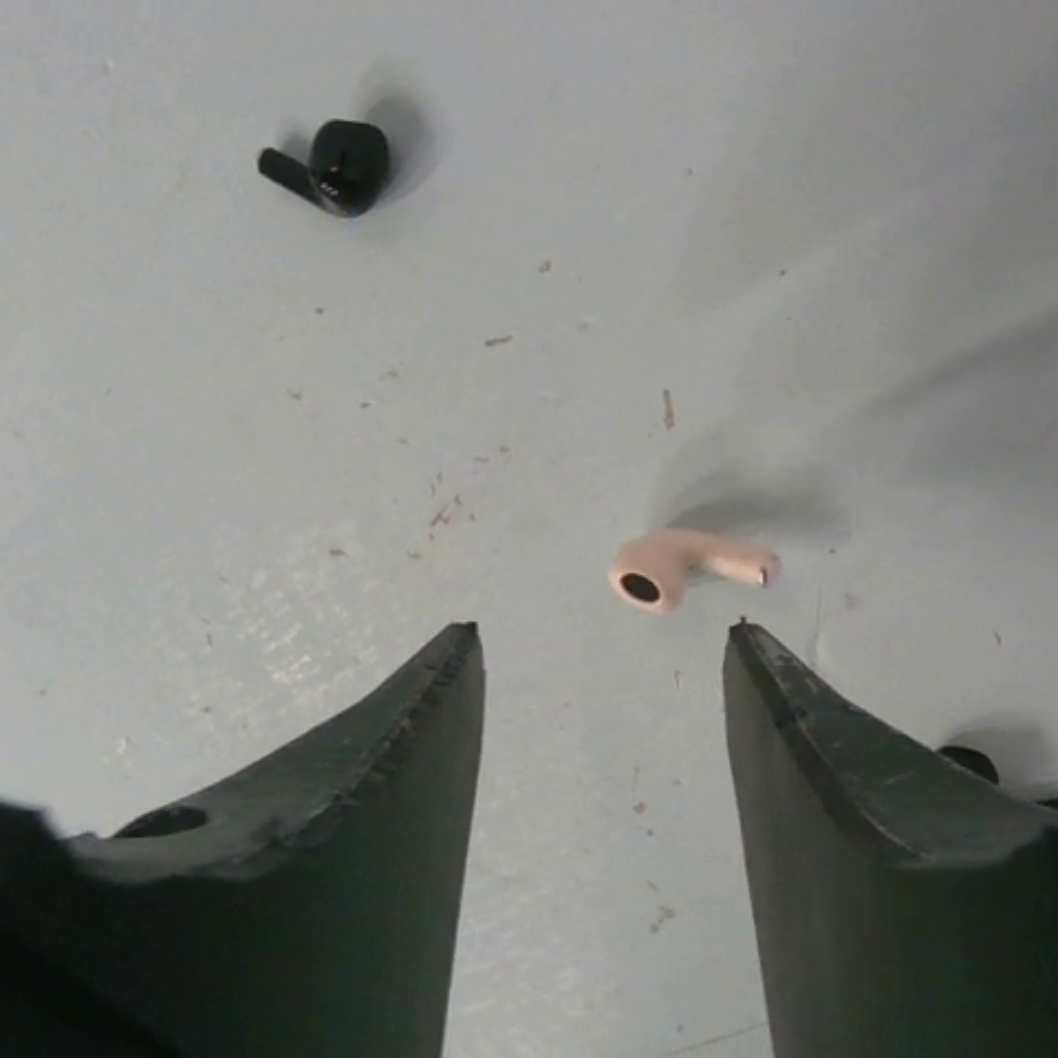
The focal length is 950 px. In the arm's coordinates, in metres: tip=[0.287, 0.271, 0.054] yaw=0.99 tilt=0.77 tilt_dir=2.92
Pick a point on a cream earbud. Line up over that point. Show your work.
Cream earbud: pixel (655, 563)
Spot straight below the gripper: (664, 591)
Gap right in the image ≈ -0.002 m
Gap up in the image ≈ 0.006 m
Image right, in the arm's axes = (cos(yaw), sin(yaw)) = (cos(0.99), sin(0.99)) = (0.549, 0.836)
Image up, in the arm's axes = (-sin(yaw), cos(yaw)) = (-0.836, 0.549)
Move = gap right * image right + gap up * image up = -0.002 * (0.549, 0.836) + 0.006 * (-0.836, 0.549) = (-0.006, 0.002) m
New position = tip + move = (0.287, 0.271) + (-0.006, 0.002) = (0.281, 0.273) m
Length of the move = sqrt((-0.006)^2 + 0.002^2) = 0.006 m
Lined up before the move (within 0.02 m)? 0.006 < 0.02, so yes
